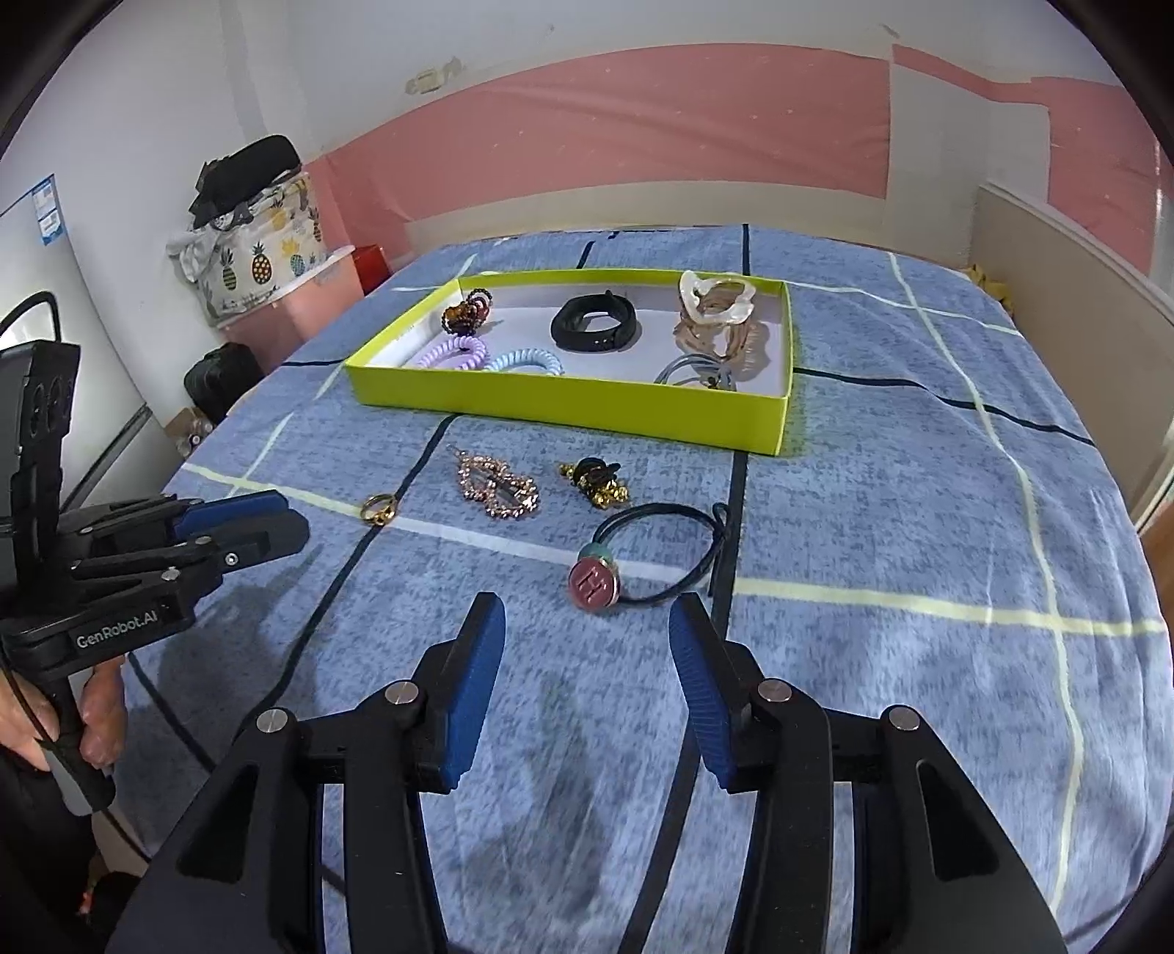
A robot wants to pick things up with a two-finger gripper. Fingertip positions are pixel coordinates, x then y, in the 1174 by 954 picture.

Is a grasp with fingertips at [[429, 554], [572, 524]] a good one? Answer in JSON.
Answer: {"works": false, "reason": "misses"}

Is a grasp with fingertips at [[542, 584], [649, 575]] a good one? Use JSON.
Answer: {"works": true}

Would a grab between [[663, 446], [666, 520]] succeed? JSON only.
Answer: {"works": false, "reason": "misses"}

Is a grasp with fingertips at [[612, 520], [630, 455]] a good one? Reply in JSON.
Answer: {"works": false, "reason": "slips"}

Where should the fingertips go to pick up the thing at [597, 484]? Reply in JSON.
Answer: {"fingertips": [[586, 518], [606, 454]]}

